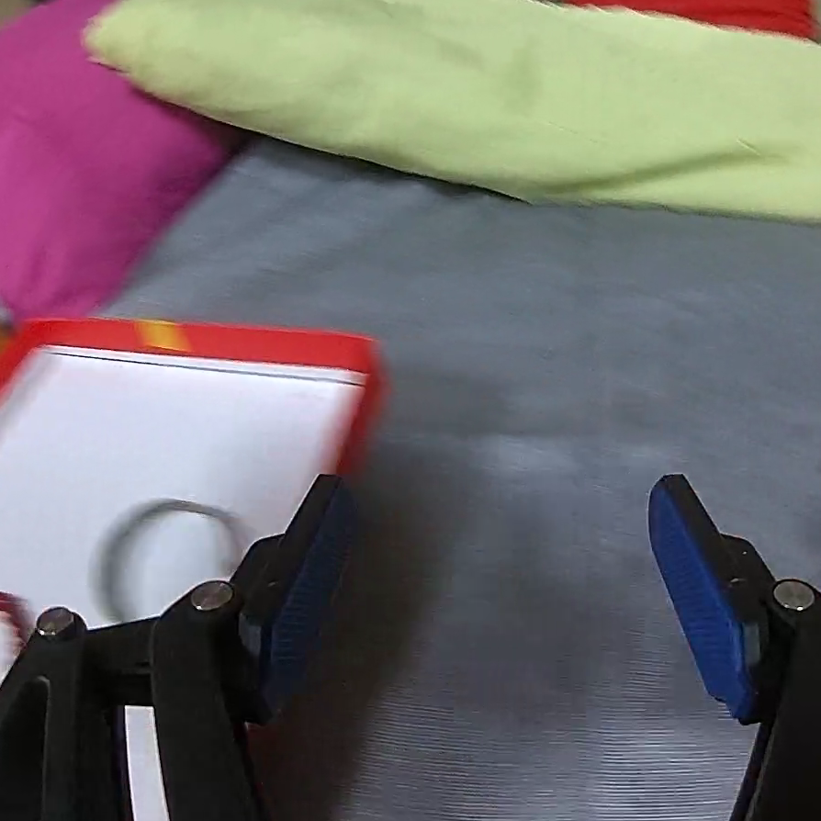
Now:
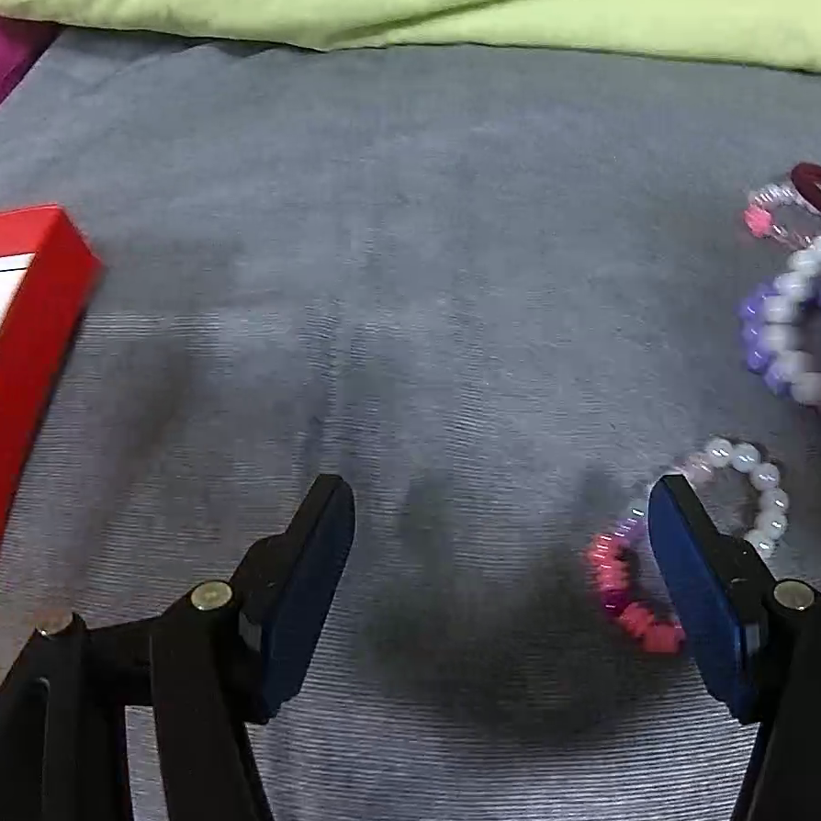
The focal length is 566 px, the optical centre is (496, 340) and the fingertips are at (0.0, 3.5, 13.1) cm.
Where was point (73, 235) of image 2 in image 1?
[378, 366]
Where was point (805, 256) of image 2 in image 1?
out of view
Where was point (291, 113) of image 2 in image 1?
[520, 264]
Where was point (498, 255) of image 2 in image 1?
[714, 403]
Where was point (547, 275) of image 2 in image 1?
[751, 420]
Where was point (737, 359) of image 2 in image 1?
out of view
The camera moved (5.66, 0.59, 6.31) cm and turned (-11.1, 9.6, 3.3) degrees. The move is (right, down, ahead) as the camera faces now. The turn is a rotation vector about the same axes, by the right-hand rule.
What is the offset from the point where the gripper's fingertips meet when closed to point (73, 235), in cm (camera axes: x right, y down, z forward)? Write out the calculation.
Match in image 1: (378, 366)
Lens distortion: too large to triangulate
Depth by eye ≈ 15.2 cm
Right of the camera ≈ -14.5 cm
Down from the camera ≈ -3.6 cm
Offset = (right, down, depth) - fingertips = (-14.5, -3.6, 15.2) - (0.0, 3.5, 13.1) = (-14.5, -7.1, 2.1) cm
Would closing now pinch that exact spot? no
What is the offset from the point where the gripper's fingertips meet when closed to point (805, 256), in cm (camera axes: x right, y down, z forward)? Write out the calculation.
Match in image 1: out of view, so can't triangulate
Depth by eye ≈ 18.0 cm
Right of the camera ≈ 11.1 cm
Down from the camera ≈ -3.0 cm
Offset = (right, down, depth) - fingertips = (11.1, -3.0, 18.0) - (0.0, 3.5, 13.1) = (11.1, -6.5, 4.9) cm
Would closing now pinch that exact spot? no
